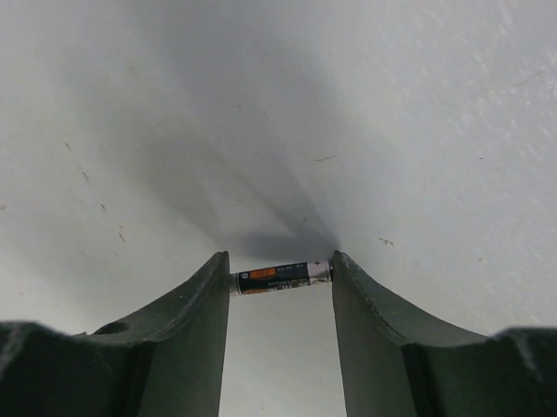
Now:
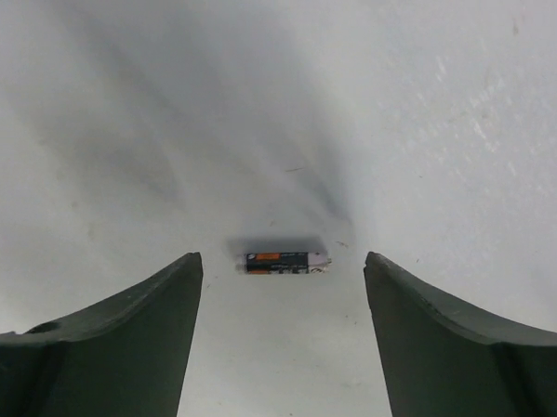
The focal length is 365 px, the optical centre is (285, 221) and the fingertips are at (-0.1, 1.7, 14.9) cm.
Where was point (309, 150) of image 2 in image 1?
[341, 136]
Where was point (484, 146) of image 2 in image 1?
out of view
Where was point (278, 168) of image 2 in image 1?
[306, 158]
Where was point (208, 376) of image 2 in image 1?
[249, 380]
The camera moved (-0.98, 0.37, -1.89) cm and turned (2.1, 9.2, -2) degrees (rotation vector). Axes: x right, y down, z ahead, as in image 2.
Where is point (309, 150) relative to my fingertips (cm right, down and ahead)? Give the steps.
Same point in image 1: (341, 136)
Lens distortion: small
Corrected for the turn = (341, 136) rotated by (-2.1, -9.2, 2) degrees = (284, 152)
Parallax in x = 284 - 309 = -25 px
Pixels from centre = 284 - 285 = -1 px
Depth = (focal length × move right - pixels from centre × move ahead) / parallax = (365 × (-0.98) - (-1) × (-1.89)) / (-25) = (-357.7 - 1.89) / (-25) = -359.59 / (-25) = 14.4 cm
Right of the camera = (x - centre x) × depth / focal length = (309 - 285) × 14.4 / 365 = 0.9 cm
Down from the camera = (y - centre y) × depth / focal length = (150 - 221) × 14.4 / 365 = -2.8 cm
From the fingertips = (right, down, depth) - fingertips = (0.9, -2.8, 14.4) - (-0.1, 1.7, 14.9) = (1.0, -4.5, -0.5) cm
Would closing now pinch that exact spot? no
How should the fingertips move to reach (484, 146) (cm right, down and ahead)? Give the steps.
Same point in image 1: out of view, so can't triangulate
Depth by eye ≈ 14.2 cm
Right of the camera = (x - centre x) × depth / focal length = (484 - 285) × 14.2 / 365 = 7.7 cm
Down from the camera = (y - centre y) × depth / focal length = (146 - 221) × 14.2 / 365 = -2.9 cm
From the fingertips = (right, down, depth) - fingertips = (7.7, -2.9, 14.2) - (-0.1, 1.7, 14.9) = (7.8, -4.6, -0.7) cm
Would closing now pinch that exact spot? no
